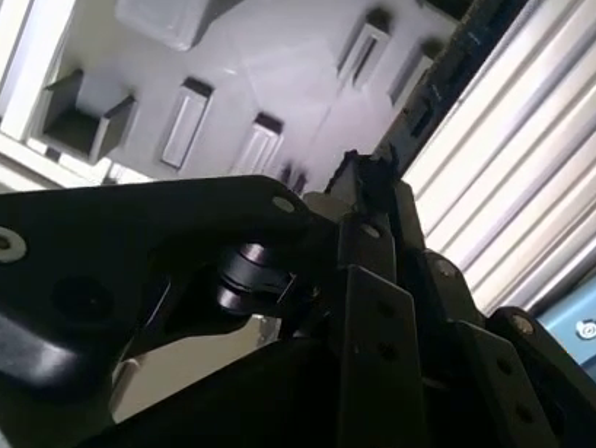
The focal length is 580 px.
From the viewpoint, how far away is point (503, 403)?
0.258 ft

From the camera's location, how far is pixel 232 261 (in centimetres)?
10.6

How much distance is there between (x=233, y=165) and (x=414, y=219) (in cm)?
24.2

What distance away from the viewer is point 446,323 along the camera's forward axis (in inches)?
4.01

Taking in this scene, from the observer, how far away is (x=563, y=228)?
0.377 meters

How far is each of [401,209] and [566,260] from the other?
0.297 metres

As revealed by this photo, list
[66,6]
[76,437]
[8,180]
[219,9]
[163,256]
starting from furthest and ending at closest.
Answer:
[8,180] > [66,6] > [219,9] > [163,256] > [76,437]

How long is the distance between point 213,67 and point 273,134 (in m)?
0.052

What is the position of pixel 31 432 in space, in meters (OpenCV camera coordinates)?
(-0.030, 0.023, 0.067)

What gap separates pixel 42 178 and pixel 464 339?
0.380 metres

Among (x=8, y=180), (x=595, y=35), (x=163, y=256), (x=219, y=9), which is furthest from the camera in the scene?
(x=8, y=180)

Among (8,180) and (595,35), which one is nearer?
(595,35)

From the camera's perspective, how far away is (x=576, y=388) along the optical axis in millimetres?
96

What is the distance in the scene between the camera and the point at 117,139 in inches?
14.50

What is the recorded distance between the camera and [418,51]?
1.071 ft

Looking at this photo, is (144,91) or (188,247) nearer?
(188,247)

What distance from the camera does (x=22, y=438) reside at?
6.6cm

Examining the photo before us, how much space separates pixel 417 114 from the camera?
0.153 m

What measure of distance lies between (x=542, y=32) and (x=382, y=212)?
24.3cm

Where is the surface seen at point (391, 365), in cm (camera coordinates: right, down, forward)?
(1.3, 2.0, 7.9)

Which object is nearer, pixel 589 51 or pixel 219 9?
pixel 219 9

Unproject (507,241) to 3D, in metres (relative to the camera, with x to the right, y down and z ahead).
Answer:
(0.145, 0.012, 0.387)

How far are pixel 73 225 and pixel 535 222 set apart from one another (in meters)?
0.351
